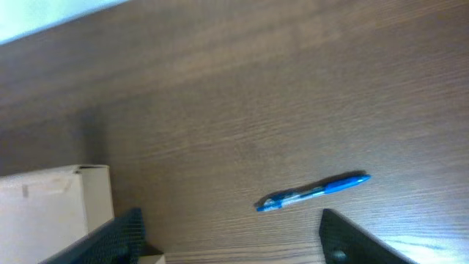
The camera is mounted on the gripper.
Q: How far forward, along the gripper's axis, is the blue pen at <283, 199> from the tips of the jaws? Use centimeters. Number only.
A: 17.0
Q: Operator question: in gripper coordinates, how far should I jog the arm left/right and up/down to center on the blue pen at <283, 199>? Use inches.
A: 2.6 right and 5.3 down
